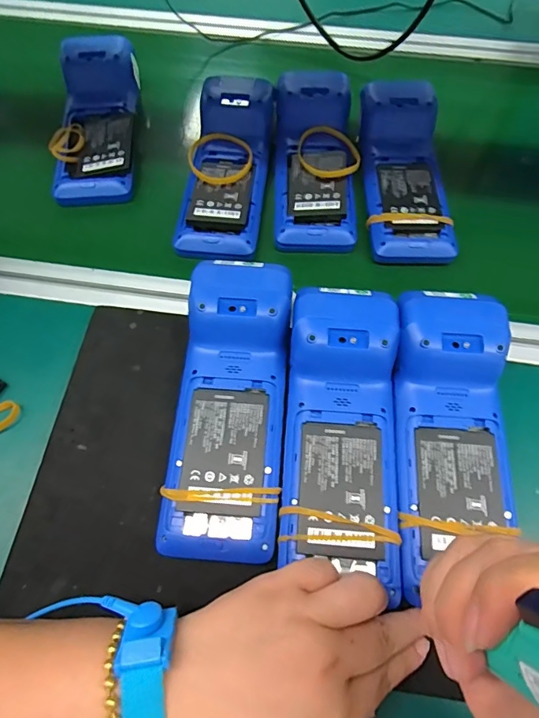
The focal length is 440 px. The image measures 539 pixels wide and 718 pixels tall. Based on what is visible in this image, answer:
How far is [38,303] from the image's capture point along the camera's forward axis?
16.10 inches

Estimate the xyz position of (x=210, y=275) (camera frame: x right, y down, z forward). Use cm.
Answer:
(-4.6, -6.6, 34.8)

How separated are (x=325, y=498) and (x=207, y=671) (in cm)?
12.6

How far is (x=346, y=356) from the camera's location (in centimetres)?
32.7

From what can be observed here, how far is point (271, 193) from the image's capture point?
0.461m

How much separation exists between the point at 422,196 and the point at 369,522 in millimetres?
321

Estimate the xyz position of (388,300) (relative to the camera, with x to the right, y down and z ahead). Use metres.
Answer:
(0.092, -0.046, 0.343)

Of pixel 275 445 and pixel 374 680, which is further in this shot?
pixel 275 445

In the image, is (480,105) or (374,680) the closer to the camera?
(374,680)

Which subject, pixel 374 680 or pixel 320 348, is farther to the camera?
pixel 320 348

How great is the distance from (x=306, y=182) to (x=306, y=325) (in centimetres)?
19.7

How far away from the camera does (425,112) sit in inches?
18.41

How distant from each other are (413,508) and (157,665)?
0.188 m

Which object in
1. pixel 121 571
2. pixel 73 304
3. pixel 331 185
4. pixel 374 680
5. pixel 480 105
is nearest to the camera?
pixel 374 680

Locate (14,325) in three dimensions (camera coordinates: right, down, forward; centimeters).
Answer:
(-22.8, -3.0, 39.3)

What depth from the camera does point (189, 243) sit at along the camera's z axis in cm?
43.0

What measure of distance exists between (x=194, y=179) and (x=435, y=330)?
0.294 m

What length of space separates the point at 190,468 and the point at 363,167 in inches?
14.24

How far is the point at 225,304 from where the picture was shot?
0.338m

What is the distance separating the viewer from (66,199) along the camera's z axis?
46.0 centimetres

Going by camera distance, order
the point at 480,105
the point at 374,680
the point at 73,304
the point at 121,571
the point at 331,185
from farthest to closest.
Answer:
the point at 480,105 > the point at 331,185 > the point at 73,304 > the point at 121,571 > the point at 374,680

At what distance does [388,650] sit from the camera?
0.822ft

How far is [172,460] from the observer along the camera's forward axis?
320 mm
